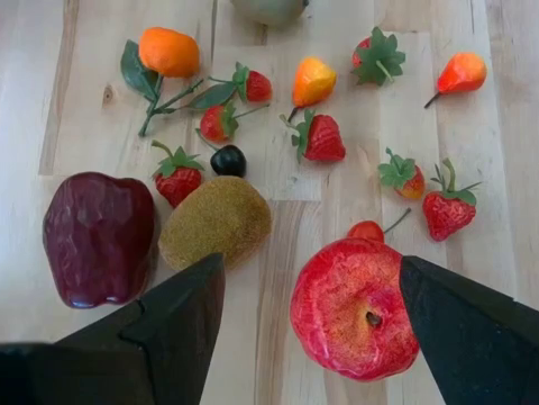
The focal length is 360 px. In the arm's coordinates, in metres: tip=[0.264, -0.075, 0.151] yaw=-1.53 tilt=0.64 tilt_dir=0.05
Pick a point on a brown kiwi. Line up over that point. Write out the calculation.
Brown kiwi: pixel (217, 221)
Where the gripper would land: (301, 290)
Gap right in the picture ≈ -0.047 m
Gap up in the picture ≈ 0.040 m
Picture right, in the arm's axes = (cos(yaw), sin(yaw)) = (cos(-1.53), sin(-1.53)) = (0.041, -0.999)
Picture up, in the arm's axes = (-sin(yaw), cos(yaw)) = (0.999, 0.041)
Move = gap right × picture right + gap up × picture up = -0.047 × (0.041, -0.999) + 0.040 × (0.999, 0.041) = (0.038, 0.049) m
New position = tip + move = (0.264, -0.075) + (0.038, 0.049) = (0.302, -0.026) m
Distance to move = √(0.038² + 0.049²) = 0.062 m
Already lined up (within 0.02 m)? 0.062 ≥ 0.02, so no
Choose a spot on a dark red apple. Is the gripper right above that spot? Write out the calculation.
Dark red apple: pixel (98, 235)
Where the gripper would land: (301, 290)
Gap right in the picture ≈ -0.115 m
Gap up in the picture ≈ 0.031 m
Picture right, in the arm's axes = (cos(yaw), sin(yaw)) = (cos(-1.53), sin(-1.53)) = (0.041, -0.999)
Picture up, in the arm's axes = (-sin(yaw), cos(yaw)) = (0.999, 0.041)
Move = gap right × picture right + gap up × picture up = -0.115 × (0.041, -0.999) + 0.031 × (0.999, 0.041) = (0.026, 0.116) m
New position = tip + move = (0.264, -0.075) + (0.026, 0.116) = (0.290, 0.041) m
Distance to move = √(0.026² + 0.116²) = 0.119 m
Lined up (within 0.02 m)? 0.119 ≥ 0.02, so no
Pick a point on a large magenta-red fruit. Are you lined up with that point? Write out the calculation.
Large magenta-red fruit: pixel (354, 309)
Where the gripper would land: (301, 290)
Gap right in the picture ≈ 0.027 m
Gap up in the picture ≈ -0.010 m
Picture right, in the arm's axes = (cos(yaw), sin(yaw)) = (cos(-1.53), sin(-1.53)) = (0.041, -0.999)
Picture up, in the arm's axes = (-sin(yaw), cos(yaw)) = (0.999, 0.041)
Move = gap right × picture right + gap up × picture up = 0.027 × (0.041, -0.999) + (-0.010) × (0.999, 0.041) = (-0.009, -0.027) m
New position = tip + move = (0.264, -0.075) + (-0.009, -0.027) = (0.255, -0.102) m
Distance to move = √((-0.009)² + (-0.027)²) = 0.028 m
Lined up (within 0.02 m)? 0.028 ≥ 0.02, so no
